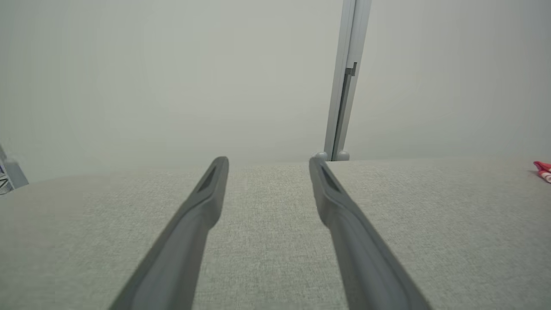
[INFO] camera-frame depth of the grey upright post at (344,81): 60.0 centimeters
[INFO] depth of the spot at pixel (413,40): 54.8 centimeters
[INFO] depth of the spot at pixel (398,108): 63.2 centimeters
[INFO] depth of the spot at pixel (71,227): 22.3 centimeters
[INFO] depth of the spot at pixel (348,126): 65.1 centimeters
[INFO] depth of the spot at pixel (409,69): 58.1 centimeters
